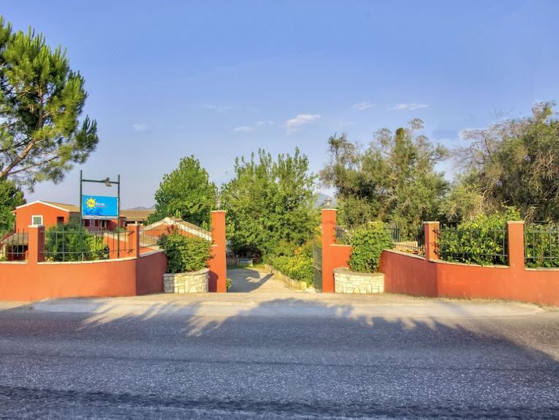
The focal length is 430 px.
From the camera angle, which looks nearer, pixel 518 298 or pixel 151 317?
pixel 151 317

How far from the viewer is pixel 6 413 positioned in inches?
154

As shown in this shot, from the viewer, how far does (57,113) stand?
551 inches

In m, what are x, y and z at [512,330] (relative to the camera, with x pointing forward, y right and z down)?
(7.41, 3.89, 2.02)

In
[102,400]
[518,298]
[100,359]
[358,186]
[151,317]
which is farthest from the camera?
[358,186]

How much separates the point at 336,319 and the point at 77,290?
6.80 m

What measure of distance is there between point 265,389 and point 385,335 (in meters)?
3.13

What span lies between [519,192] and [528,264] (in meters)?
8.29

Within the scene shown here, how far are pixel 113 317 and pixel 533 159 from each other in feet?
52.6

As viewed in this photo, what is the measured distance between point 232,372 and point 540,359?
3.97 metres

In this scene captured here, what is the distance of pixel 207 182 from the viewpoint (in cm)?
4466

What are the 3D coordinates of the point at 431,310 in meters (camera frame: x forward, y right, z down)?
(9.20, 3.18, 2.10)

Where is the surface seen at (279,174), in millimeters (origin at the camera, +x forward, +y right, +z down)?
(36107, -24, -3002)

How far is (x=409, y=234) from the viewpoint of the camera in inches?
950

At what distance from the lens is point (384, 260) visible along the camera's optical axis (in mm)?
15751

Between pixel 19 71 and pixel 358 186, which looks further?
pixel 358 186

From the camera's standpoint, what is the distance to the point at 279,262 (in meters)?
30.5

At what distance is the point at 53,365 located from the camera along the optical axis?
5.35 meters

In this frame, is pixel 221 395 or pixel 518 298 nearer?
pixel 221 395

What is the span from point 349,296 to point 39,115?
38.4 feet

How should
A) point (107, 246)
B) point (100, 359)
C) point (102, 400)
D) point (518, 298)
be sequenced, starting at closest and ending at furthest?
point (102, 400), point (100, 359), point (518, 298), point (107, 246)

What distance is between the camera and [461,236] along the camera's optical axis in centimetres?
1136

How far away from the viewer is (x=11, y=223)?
29.7m
